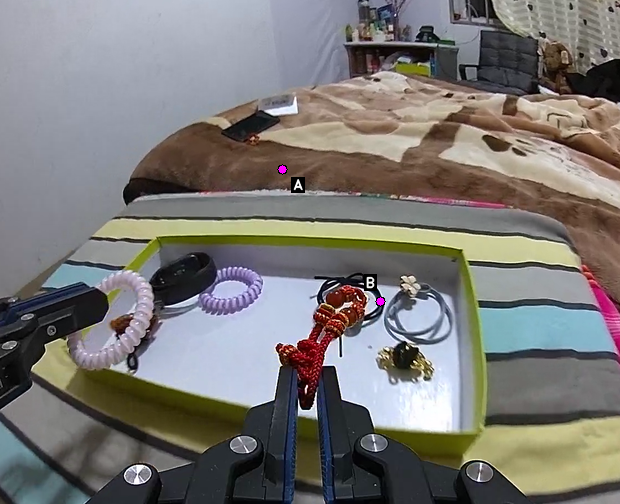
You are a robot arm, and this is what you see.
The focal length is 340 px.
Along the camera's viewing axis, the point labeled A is 642 millimeters out.
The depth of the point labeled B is 243 millimeters.
